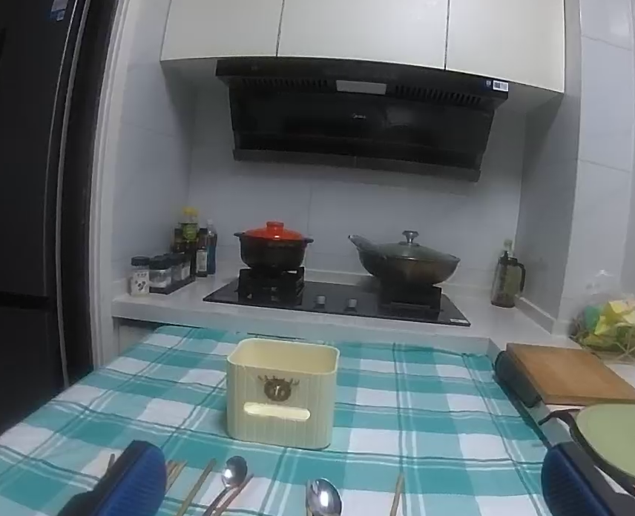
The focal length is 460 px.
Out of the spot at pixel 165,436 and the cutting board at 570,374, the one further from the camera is the cutting board at 570,374.
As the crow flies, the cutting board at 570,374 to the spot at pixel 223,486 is 67 centimeters.
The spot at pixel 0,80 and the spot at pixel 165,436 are 125 centimeters apart.
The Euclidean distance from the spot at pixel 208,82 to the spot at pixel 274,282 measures 81 centimeters.
